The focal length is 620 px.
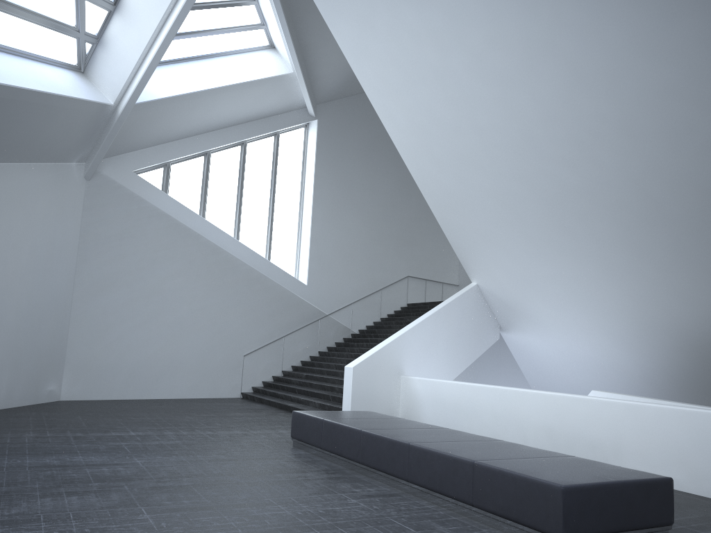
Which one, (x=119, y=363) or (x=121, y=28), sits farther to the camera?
(x=119, y=363)

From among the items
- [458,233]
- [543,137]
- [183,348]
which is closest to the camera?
[543,137]

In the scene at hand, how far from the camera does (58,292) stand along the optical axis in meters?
14.8

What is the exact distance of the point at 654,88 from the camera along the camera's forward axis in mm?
8067

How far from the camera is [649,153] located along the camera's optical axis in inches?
354

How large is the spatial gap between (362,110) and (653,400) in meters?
16.3

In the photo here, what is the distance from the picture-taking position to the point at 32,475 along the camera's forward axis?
7013 mm

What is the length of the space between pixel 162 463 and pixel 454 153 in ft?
27.8

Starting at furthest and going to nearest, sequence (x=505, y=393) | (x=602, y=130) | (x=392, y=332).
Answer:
(x=392, y=332) → (x=505, y=393) → (x=602, y=130)

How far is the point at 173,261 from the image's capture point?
17.4m

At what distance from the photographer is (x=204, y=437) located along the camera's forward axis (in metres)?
10.5

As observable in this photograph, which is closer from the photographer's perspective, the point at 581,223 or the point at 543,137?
the point at 543,137

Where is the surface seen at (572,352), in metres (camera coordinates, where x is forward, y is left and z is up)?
(16.38, -5.77, -2.30)

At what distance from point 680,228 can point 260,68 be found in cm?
1251

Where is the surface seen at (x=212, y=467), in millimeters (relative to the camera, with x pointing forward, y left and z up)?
(7991, 1861, -2609)

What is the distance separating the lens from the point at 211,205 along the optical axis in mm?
19097

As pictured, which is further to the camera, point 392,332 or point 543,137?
point 392,332

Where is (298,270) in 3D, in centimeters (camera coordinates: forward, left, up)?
(2124, 198, -13)

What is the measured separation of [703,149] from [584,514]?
5435mm

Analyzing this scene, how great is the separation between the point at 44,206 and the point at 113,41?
4024 millimetres

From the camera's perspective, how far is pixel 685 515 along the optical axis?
6.76 m

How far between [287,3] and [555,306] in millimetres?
9962

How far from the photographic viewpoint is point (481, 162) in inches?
496
